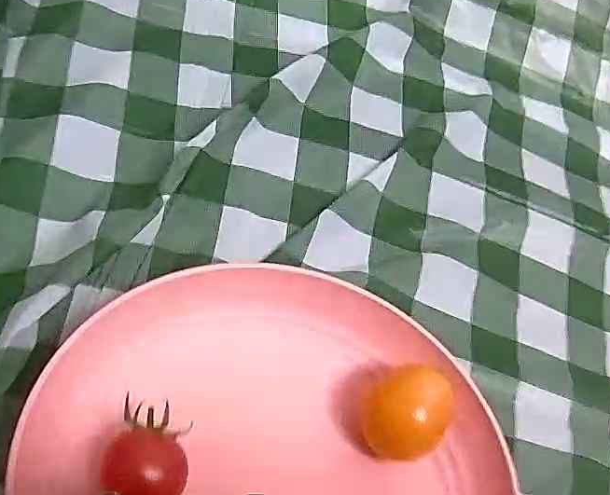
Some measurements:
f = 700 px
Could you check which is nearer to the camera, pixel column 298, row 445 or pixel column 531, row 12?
Of pixel column 298, row 445 and pixel column 531, row 12, the camera is closer to pixel column 298, row 445.
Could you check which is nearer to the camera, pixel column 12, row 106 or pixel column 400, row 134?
Of pixel column 12, row 106 and pixel column 400, row 134, the camera is closer to pixel column 12, row 106.
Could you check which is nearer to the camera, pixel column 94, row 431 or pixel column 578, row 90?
Of pixel column 94, row 431 and pixel column 578, row 90, the camera is closer to pixel column 94, row 431.
